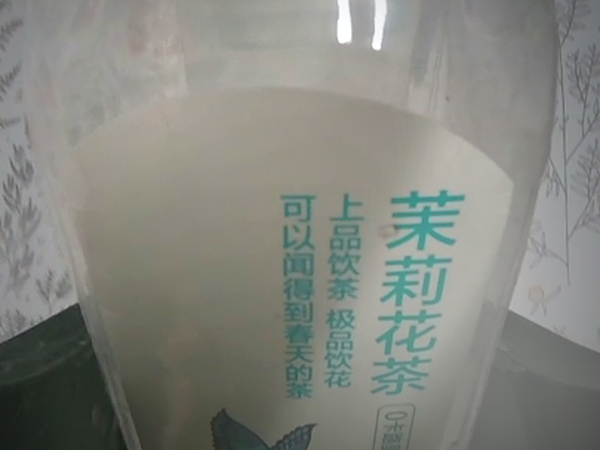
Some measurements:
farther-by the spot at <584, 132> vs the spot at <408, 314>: 26.6 cm
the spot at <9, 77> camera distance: 41.4 cm
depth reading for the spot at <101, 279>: 6.7 cm
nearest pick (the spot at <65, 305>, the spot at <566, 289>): the spot at <566, 289>
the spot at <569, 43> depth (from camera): 32.8 cm
